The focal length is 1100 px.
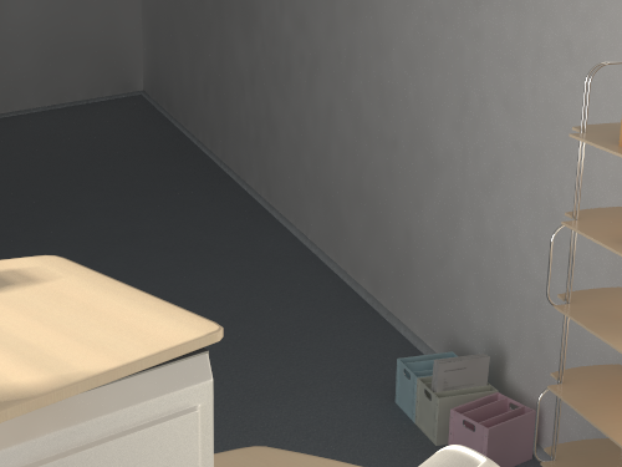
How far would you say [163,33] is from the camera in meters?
9.57

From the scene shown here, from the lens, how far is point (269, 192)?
7.05 meters

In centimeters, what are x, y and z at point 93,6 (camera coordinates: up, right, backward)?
(209, -200, -998)

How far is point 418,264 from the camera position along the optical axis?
16.5ft

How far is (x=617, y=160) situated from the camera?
3553 millimetres

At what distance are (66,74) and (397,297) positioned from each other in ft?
18.5

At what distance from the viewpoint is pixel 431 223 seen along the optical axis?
4.86 m

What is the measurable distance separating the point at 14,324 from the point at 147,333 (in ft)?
0.60

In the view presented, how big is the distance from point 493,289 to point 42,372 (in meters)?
3.24

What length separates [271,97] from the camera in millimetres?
6823

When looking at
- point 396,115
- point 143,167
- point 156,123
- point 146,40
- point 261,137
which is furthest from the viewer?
point 146,40

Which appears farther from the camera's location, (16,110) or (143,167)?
(16,110)

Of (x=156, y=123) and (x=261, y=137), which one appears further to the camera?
(x=156, y=123)

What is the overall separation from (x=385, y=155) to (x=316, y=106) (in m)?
0.94

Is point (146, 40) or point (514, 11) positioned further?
point (146, 40)

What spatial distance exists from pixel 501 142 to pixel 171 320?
9.57ft

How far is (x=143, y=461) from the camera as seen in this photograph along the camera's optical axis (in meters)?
1.70

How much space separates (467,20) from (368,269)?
1608mm

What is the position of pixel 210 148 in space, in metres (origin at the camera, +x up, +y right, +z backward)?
(0.64, -0.76, -8.35)

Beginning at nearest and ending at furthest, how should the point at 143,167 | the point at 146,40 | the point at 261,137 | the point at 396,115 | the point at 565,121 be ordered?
1. the point at 565,121
2. the point at 396,115
3. the point at 261,137
4. the point at 143,167
5. the point at 146,40

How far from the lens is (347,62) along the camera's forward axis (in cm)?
559

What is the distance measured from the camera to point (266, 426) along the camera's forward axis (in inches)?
169

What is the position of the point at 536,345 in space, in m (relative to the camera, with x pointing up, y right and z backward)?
(-0.41, 0.82, -4.12)
